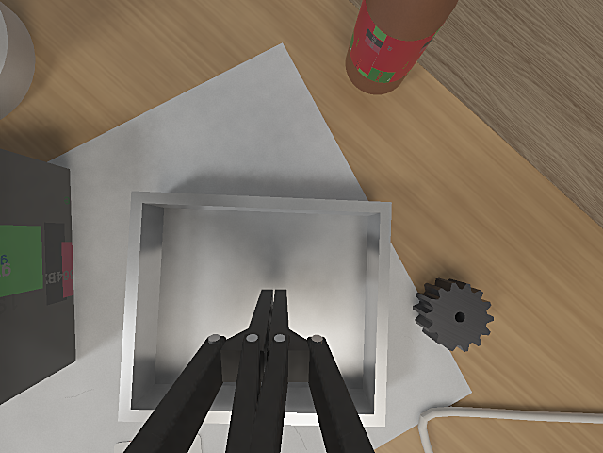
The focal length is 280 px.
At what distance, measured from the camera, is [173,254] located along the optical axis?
0.578 ft

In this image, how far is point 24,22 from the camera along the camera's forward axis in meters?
0.181

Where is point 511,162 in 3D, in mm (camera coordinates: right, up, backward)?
(143, 43, -188)

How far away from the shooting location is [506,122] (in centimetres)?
109.3

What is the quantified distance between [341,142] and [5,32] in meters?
0.211

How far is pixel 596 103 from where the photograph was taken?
110.6cm

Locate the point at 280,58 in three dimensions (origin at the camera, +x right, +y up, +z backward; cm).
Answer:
(-1.4, 11.2, -18.5)

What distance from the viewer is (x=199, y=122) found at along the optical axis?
18.2cm

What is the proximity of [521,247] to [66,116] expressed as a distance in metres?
0.313

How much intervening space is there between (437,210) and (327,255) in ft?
0.263

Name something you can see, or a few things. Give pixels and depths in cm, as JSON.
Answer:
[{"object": "bottle", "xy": [392, 41], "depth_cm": 13.7}, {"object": "gear", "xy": [445, 310], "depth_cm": 16.5}, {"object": "tray", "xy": [225, 277], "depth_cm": 17.7}]

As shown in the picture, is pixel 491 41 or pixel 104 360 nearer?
pixel 104 360

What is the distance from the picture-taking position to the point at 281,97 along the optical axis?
0.184 metres

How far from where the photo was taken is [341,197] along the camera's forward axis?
184mm

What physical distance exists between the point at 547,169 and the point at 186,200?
1.414 m

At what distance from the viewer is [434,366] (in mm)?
182

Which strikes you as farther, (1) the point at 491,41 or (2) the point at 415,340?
(1) the point at 491,41
